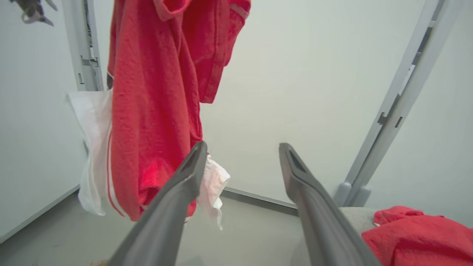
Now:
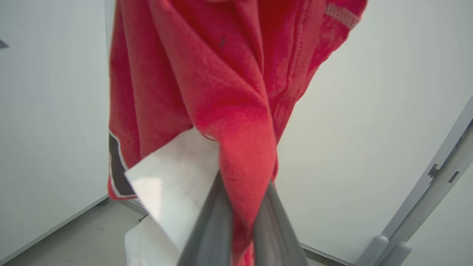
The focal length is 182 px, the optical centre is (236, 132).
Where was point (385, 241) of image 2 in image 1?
[349, 186]
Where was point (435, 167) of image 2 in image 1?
[383, 115]
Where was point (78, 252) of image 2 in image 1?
[64, 237]
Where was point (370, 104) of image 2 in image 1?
[324, 64]
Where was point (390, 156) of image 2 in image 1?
[345, 110]
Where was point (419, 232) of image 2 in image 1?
[375, 174]
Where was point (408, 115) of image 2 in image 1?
[357, 70]
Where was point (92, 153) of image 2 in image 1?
[64, 138]
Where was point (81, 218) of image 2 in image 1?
[61, 207]
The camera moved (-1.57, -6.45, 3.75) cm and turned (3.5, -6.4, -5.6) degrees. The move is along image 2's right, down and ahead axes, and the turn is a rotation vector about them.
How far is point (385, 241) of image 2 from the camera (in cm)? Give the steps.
Same point in image 1: (349, 186)
Lens distortion: too large to triangulate
Depth ≈ 52.8 cm
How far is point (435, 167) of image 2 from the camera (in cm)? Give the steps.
Same point in image 1: (383, 115)
Lens distortion: too large to triangulate
Depth ≈ 44.5 cm
